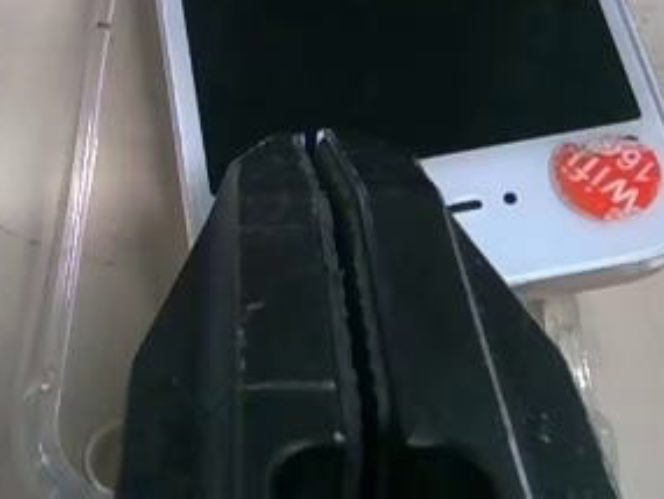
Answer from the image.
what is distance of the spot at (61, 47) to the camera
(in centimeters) 11.5
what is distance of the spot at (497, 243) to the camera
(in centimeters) 10.1
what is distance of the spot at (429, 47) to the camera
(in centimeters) 11.0
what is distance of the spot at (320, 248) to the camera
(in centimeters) 7.3
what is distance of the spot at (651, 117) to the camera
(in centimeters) 10.6
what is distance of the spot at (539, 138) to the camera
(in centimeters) 10.5
